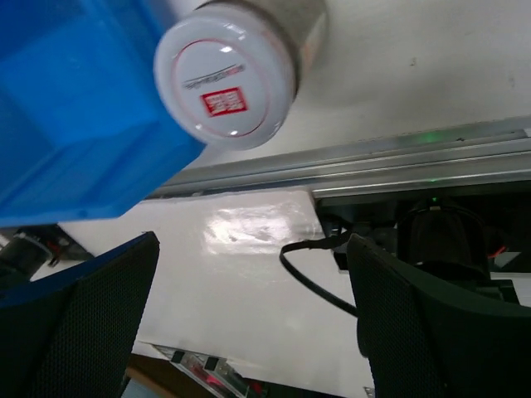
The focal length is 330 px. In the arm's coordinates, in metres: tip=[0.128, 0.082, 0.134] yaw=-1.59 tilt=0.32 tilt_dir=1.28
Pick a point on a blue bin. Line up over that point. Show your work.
Blue bin: pixel (91, 140)
Going straight down, the gripper lands at: (312, 104)
Offset right in the picture ~ -0.217 m
Offset up in the picture ~ -0.071 m
Picture right, in the arm's axes = (cos(yaw), sin(yaw)) = (cos(-1.59), sin(-1.59)) = (-0.019, -1.000)
Picture up, in the arm's axes = (-sin(yaw), cos(yaw)) = (1.000, -0.019)
Move = offset right * picture right + offset up * picture up = -0.217 * (-0.019, -1.000) + (-0.071) * (1.000, -0.019) = (-0.067, 0.218) m
Target = tip + move = (0.128, 0.082) + (-0.067, 0.218) = (0.061, 0.300) m
Length of the move = sqrt((-0.067)**2 + 0.218**2) = 0.228 m
Lined up to begin with (within 0.02 m)? 0.228 >= 0.02, so no
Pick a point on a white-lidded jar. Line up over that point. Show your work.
White-lidded jar: pixel (233, 62)
Going straight down, the gripper lands at: (312, 104)
Offset right in the picture ~ -0.018 m
Offset up in the picture ~ 0.066 m
Picture right, in the arm's axes = (cos(yaw), sin(yaw)) = (cos(-1.59), sin(-1.59)) = (-0.019, -1.000)
Picture up, in the arm's axes = (-sin(yaw), cos(yaw)) = (1.000, -0.019)
Move = offset right * picture right + offset up * picture up = -0.018 * (-0.019, -1.000) + 0.066 * (1.000, -0.019) = (0.066, 0.017) m
Target = tip + move = (0.128, 0.082) + (0.066, 0.017) = (0.194, 0.099) m
Length of the move = sqrt(0.066**2 + 0.017**2) = 0.068 m
Lined up to begin with (within 0.02 m)? 0.068 >= 0.02, so no
